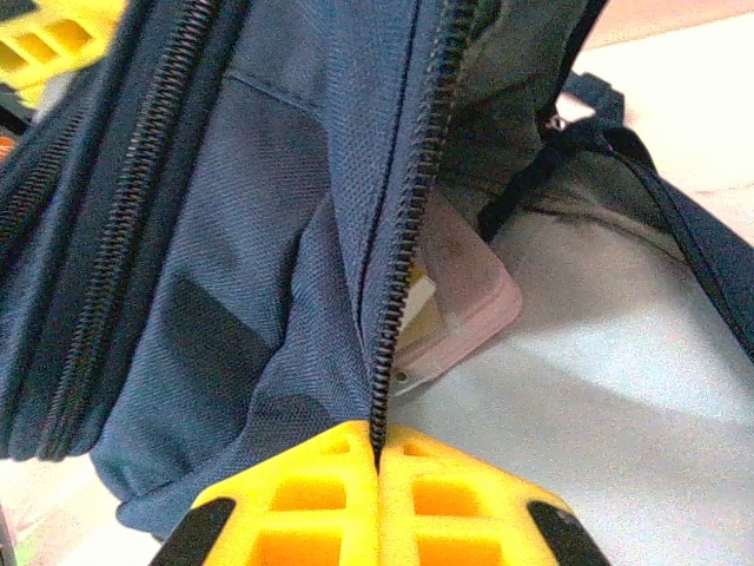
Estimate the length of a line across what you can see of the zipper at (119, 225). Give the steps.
True span ≈ 1.1 cm
Opposite edges: (105, 221), (141, 232)
Span in the image = √((141 − 105)² + (232 − 221)²) = 38 px
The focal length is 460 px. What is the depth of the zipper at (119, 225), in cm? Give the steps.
Distance = focal length × true span / span in the image = 460 × 1.1 / 38 = 13.3 cm
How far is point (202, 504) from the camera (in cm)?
6.3
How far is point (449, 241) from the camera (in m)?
0.313
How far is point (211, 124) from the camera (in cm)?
14.3
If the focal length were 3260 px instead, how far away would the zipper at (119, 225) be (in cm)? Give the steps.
Distance = focal length × true span / span in the image = 3260 × 1.1 / 38 = 94.4 cm
